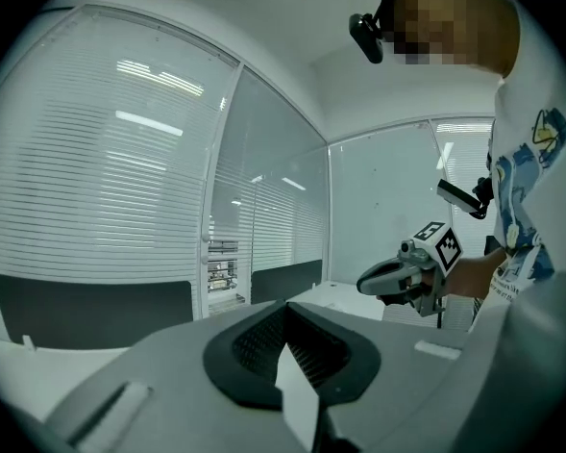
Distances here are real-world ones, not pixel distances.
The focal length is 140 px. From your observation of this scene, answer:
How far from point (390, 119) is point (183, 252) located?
2104 mm

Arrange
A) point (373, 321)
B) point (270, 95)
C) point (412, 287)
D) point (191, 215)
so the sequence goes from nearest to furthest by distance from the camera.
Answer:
point (373, 321), point (412, 287), point (191, 215), point (270, 95)

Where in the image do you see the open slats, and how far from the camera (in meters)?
(222, 270), 0.636 meters

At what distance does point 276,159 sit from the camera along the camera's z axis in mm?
960

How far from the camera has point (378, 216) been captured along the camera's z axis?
4.051 ft

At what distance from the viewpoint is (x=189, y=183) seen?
53.3cm

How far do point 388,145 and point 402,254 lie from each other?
156.5 centimetres

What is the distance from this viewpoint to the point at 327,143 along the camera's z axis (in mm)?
1626

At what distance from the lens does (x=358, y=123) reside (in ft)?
4.533

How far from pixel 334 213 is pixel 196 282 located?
1.413 m

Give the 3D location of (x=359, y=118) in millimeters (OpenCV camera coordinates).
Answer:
(898, -1279, 1373)

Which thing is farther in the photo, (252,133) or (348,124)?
(348,124)

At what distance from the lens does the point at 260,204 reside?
84.8cm

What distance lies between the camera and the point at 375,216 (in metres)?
1.254

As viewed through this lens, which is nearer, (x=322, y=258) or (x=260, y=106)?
(x=260, y=106)

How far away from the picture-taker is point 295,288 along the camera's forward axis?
99.7 centimetres

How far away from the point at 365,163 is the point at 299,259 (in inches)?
47.66

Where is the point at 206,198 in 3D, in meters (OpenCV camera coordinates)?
(-0.329, -0.121, 0.577)
